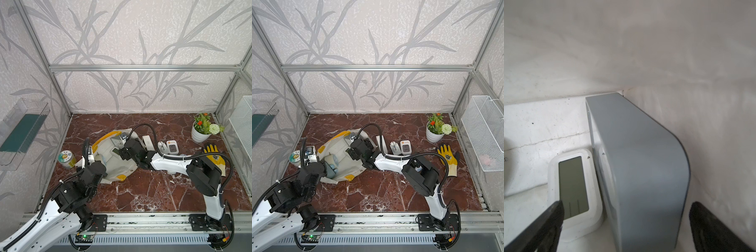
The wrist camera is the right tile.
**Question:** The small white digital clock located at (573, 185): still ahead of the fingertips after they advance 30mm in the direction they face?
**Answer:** Yes.

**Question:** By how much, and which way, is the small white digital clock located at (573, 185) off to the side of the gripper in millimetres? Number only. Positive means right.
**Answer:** -65

